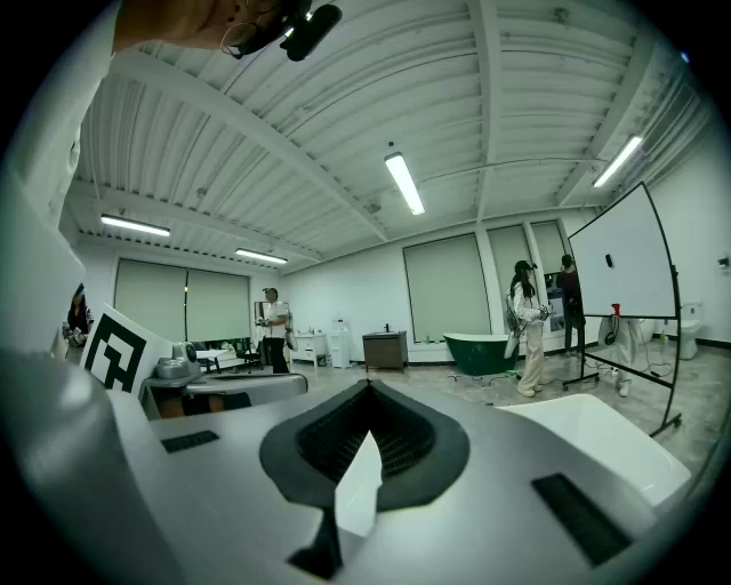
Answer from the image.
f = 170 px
- What's the z-distance of pixel (303, 329) from the camera in meters?
- Approx. 5.15 m.
- What's the z-distance of pixel (340, 177) from the camera in meters?
- Approx. 2.15 m.
- What's the z-distance of pixel (231, 277) from the camera in meters?
- Approx. 4.45 m.
- What's the z-distance of pixel (329, 221) from the camera in meters?
- Approx. 3.21 m.
- What's the z-distance of pixel (380, 342) from the camera in meters?
- Approx. 3.73 m.
- What's the z-distance of pixel (376, 283) from the camera in meters?
- Approx. 4.09 m.
- What's the depth of pixel (395, 286) in this frame in meters?
- Approx. 3.89 m.
